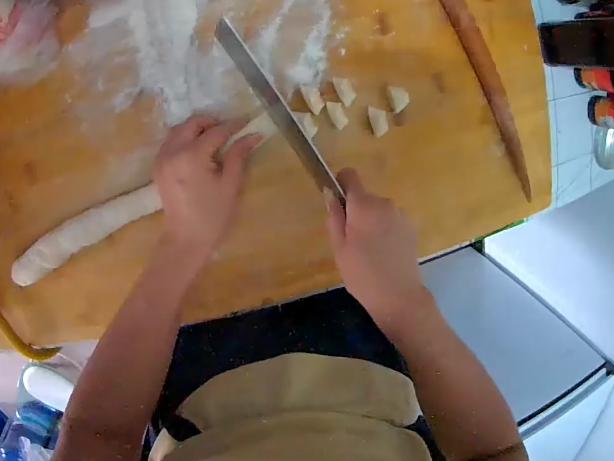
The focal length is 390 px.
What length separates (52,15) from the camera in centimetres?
26.8

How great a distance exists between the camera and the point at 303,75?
370 mm

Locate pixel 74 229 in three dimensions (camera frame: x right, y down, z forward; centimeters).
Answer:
(-25.5, 0.4, 37.1)

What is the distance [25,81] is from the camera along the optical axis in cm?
29.9

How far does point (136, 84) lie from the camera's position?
1.116 feet

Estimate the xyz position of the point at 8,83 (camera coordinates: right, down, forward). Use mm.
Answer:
(-306, -149, 289)

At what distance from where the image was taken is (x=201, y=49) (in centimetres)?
33.9

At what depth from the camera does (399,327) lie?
320 mm

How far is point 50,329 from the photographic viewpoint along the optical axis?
1.392 feet

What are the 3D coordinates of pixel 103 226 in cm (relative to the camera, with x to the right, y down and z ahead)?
(-21.9, -0.2, 37.8)

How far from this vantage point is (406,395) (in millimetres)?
401

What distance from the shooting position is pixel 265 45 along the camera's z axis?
1.151ft
